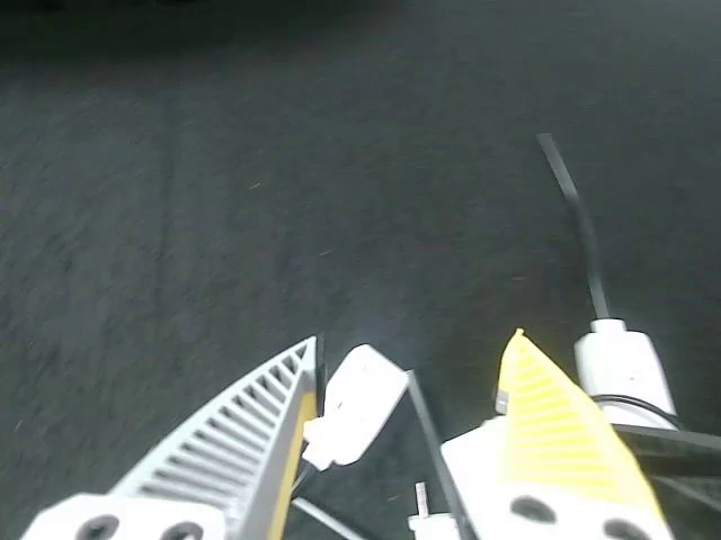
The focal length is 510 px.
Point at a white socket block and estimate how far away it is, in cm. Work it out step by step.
Pixel: (357, 399)
Edges: (314, 466), (386, 358)
Span in pixels = √((386 - 314)² + (466 - 358)²) = 130 px
Real span ≈ 6.1 cm
Depth = focal length · real span / span in pixels = 510 · 6.1 / 130 = 23.9 cm
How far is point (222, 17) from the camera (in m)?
0.367
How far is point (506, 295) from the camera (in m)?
0.281
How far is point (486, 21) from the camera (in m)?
0.367
